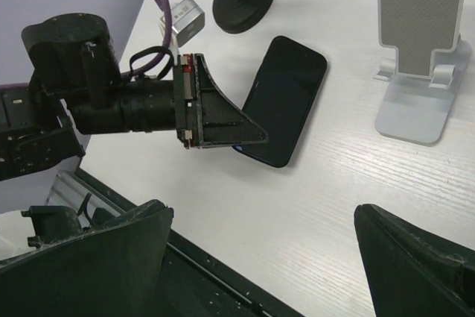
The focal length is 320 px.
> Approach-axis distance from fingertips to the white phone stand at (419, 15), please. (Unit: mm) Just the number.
178
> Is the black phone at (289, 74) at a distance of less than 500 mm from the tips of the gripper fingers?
yes
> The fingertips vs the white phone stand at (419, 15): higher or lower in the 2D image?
lower
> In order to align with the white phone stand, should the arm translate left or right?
right
